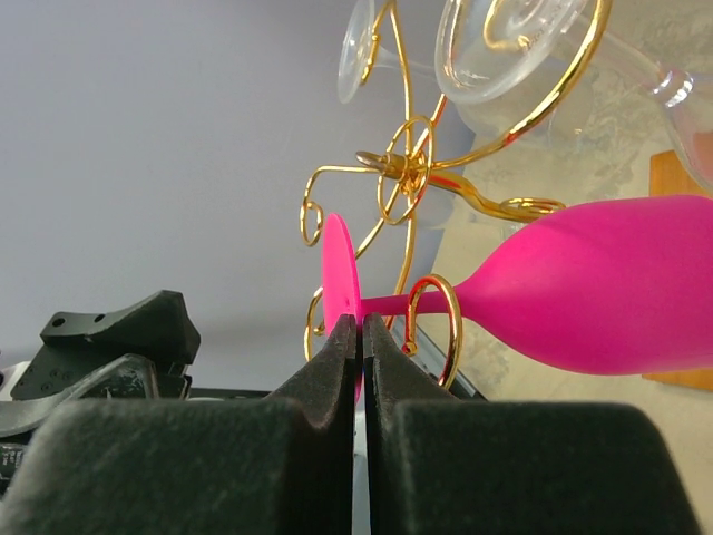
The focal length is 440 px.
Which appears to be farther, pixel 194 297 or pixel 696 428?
pixel 194 297

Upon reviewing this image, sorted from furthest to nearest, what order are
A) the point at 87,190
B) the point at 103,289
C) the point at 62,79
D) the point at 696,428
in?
the point at 103,289, the point at 87,190, the point at 62,79, the point at 696,428

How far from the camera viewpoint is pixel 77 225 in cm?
63.7

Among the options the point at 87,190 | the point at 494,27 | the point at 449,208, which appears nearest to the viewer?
the point at 494,27

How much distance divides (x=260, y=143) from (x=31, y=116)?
0.297 metres

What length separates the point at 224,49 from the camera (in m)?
0.604

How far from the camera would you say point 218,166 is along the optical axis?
25.98 inches

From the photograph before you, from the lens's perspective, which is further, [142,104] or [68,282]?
[68,282]

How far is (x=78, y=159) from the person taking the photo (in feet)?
1.987

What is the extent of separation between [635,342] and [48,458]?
17.5cm

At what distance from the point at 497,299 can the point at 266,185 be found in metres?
0.582

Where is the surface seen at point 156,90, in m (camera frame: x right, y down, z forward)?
(-0.287, -0.253, 0.600)

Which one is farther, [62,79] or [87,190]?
[87,190]

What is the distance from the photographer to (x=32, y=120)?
1.884 feet

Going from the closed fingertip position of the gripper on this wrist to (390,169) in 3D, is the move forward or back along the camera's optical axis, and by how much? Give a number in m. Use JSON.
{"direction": "forward", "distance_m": 0.073}

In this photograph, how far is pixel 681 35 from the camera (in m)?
0.426

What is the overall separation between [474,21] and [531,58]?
41 mm

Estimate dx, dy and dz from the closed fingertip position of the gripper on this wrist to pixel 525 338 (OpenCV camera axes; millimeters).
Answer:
(62, 9, 16)

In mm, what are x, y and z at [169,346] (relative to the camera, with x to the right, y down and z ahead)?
(-128, 48, 286)

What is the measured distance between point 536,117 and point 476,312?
0.077 metres

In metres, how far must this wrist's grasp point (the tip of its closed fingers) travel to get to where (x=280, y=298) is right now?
0.641

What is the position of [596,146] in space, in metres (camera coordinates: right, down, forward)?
(0.268, -0.146, 0.499)

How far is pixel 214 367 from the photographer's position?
0.789 m

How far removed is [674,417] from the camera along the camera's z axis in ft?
1.266

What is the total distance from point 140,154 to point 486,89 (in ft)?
2.035

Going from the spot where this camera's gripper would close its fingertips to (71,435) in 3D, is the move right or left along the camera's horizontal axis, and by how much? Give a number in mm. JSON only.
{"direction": "left", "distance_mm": 21}

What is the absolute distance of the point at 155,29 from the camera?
57.3 cm
